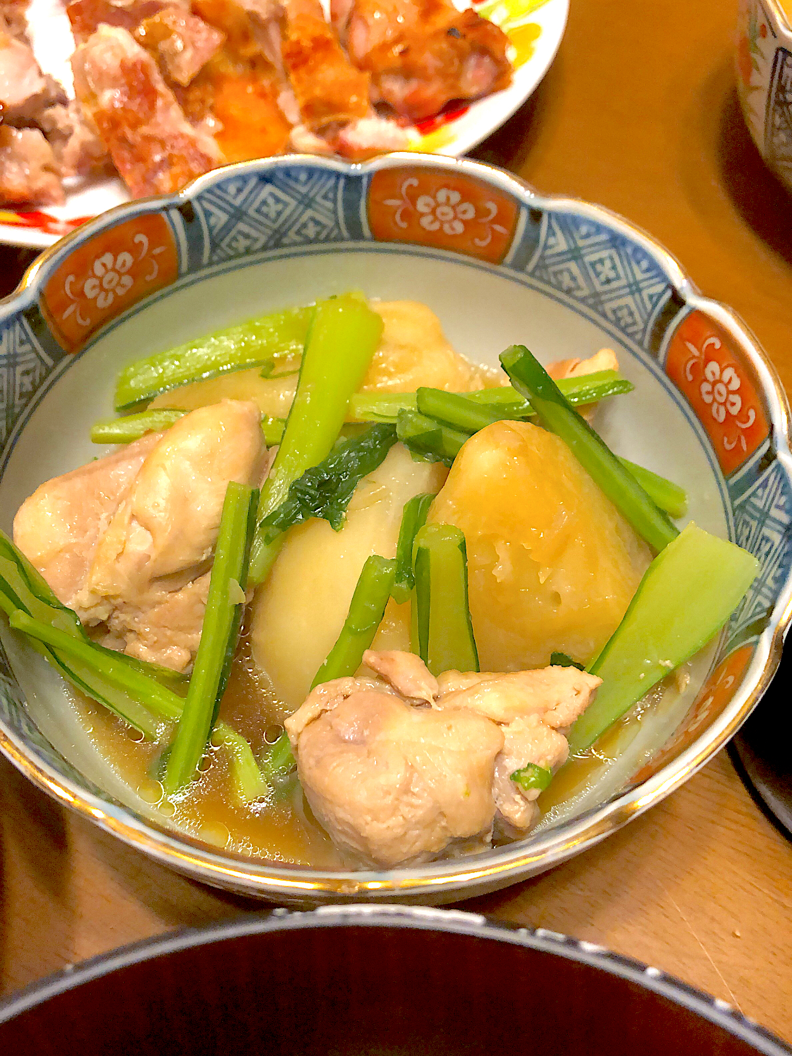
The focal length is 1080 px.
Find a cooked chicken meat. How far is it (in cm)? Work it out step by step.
Pixel: (429, 752)
Edge pixels: (302, 784), (589, 701)
Span in pixels = sqrt((589 - 302)^2 + (784 - 701)^2) = 299 px
Actual span: about 4.9 cm
Depth = focal length * actual span / span in pixels = 1080 * 4.9 / 299 = 17.7 cm
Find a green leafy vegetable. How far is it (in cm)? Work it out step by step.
Pixel: (216, 635)
Edge pixels: (173, 791), (247, 487)
Span in pixels = sqrt((247 - 173)^2 + (791 - 487)^2) = 313 px
Actual span: about 6.0 cm
Depth = focal length * actual span / span in pixels = 1080 * 6.0 / 313 = 20.7 cm
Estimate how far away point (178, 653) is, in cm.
21.2
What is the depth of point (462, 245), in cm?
23.9
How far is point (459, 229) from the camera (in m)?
0.236
